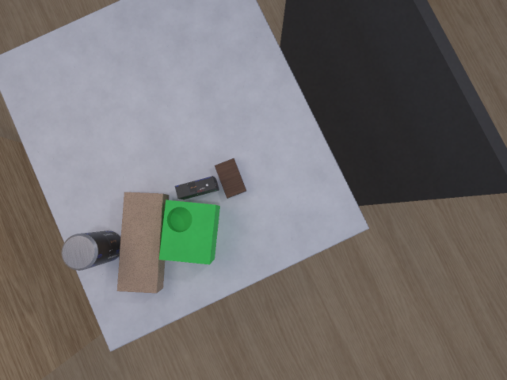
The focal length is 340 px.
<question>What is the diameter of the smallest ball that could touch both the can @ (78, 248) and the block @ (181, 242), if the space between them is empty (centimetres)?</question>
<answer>9.9</answer>
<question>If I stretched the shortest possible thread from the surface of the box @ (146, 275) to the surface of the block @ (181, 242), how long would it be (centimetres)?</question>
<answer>0.8</answer>
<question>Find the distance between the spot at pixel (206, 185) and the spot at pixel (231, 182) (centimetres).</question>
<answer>5.9</answer>
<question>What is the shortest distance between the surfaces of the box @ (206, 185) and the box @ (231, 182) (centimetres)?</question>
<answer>0.7</answer>
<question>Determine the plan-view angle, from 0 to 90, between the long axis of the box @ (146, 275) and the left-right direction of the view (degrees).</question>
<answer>87</answer>
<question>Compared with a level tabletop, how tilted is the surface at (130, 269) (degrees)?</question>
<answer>0</answer>
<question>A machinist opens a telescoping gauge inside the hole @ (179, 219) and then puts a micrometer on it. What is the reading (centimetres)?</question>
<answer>4.9</answer>
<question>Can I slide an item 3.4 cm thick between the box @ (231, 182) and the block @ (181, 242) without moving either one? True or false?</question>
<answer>False</answer>
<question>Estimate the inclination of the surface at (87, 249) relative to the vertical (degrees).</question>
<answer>90</answer>
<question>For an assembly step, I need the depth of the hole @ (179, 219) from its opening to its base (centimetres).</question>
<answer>2.8</answer>
